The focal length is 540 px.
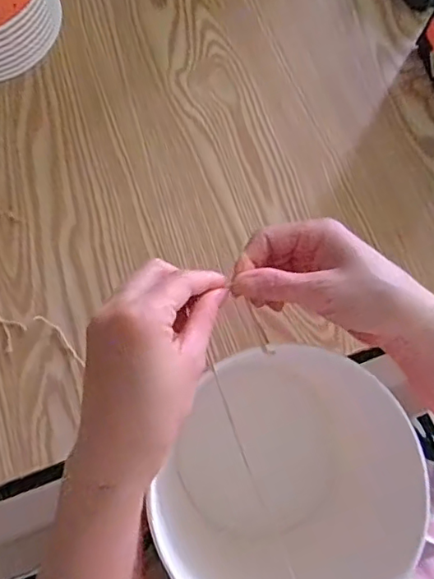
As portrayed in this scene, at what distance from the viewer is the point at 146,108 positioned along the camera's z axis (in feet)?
1.689

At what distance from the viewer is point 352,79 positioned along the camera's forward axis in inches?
20.98

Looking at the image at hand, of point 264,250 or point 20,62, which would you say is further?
point 20,62

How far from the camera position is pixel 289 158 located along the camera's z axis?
510 mm

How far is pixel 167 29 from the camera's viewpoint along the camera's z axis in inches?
21.01

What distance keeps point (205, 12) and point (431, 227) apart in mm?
318

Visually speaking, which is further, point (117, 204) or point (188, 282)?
point (117, 204)

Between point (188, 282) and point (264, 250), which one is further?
point (264, 250)

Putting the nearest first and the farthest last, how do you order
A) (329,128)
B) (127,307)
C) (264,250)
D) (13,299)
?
1. (127,307)
2. (264,250)
3. (13,299)
4. (329,128)

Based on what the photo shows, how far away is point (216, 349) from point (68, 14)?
37.4 cm

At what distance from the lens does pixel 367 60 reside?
1.755 feet

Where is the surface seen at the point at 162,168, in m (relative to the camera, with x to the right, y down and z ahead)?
(-0.052, -0.116, 0.502)

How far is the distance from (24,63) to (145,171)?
0.545 ft

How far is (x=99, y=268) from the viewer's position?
47.7 centimetres

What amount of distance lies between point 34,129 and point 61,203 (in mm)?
82

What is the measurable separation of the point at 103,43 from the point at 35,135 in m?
0.121

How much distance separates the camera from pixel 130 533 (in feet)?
1.019

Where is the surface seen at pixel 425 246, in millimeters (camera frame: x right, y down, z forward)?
(190, -40, 492)

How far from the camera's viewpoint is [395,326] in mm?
323

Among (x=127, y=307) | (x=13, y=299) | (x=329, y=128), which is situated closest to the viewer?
(x=127, y=307)

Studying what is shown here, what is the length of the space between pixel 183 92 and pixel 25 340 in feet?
0.911

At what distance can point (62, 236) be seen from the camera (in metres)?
0.484

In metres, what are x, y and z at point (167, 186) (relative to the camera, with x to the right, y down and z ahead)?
(-0.047, -0.098, 0.499)
